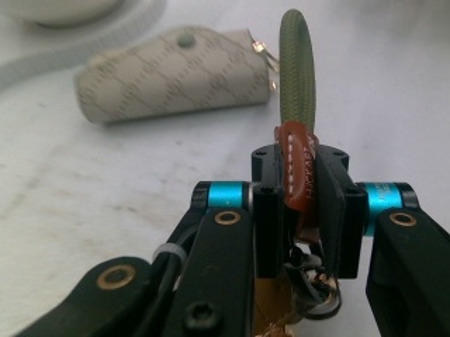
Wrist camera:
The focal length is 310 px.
Width-wise, the pale pouch comes in at 5.1 cm.
Measured from the camera, the pale pouch is 17.1 cm away.
The depth at the green strap is 13.3 cm.
In real life, the pale pouch is about 10.9 cm long.
